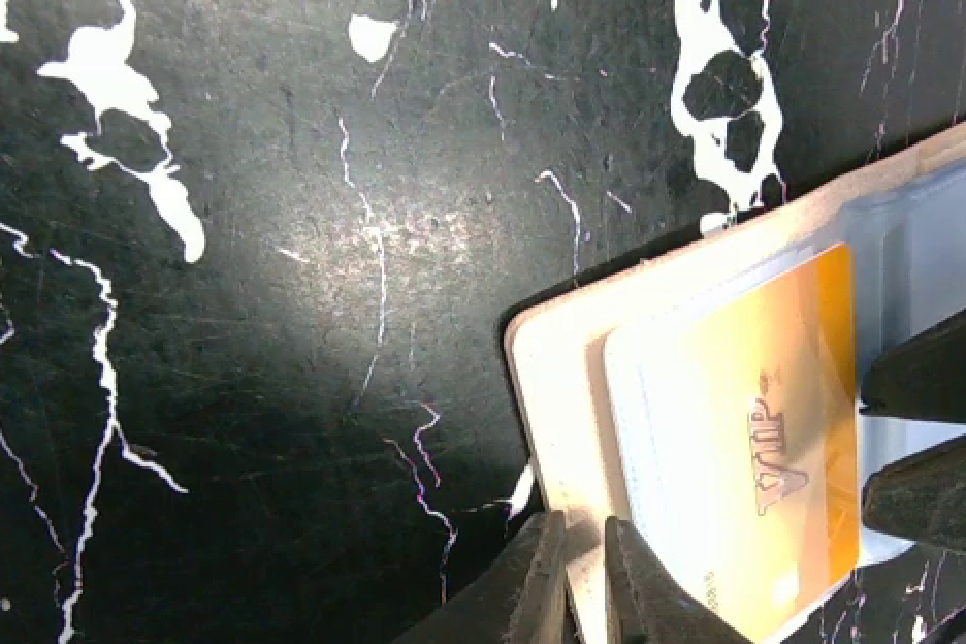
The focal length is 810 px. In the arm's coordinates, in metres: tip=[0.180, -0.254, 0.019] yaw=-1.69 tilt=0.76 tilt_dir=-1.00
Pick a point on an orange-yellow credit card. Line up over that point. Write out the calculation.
Orange-yellow credit card: at (733, 387)
Spot straight below the gripper: (572, 527)
Error right in the image ≈ 0.037 m
Error up in the image ≈ 0.021 m
Image right, in the arm's axes = (cos(yaw), sin(yaw)) = (cos(-1.69), sin(-1.69)) = (-0.119, -0.993)
Image up, in the arm's axes = (-sin(yaw), cos(yaw)) = (0.993, -0.119)
Move = error right × image right + error up × image up = 0.037 × (-0.119, -0.993) + 0.021 × (0.993, -0.119) = (0.016, -0.039) m
Target = tip + move = (0.180, -0.254) + (0.016, -0.039) = (0.196, -0.293) m
Distance to move = √(0.016² + (-0.039)²) = 0.042 m
Lined up before the move (within 0.02 m)? 0.042 ≥ 0.02, so no
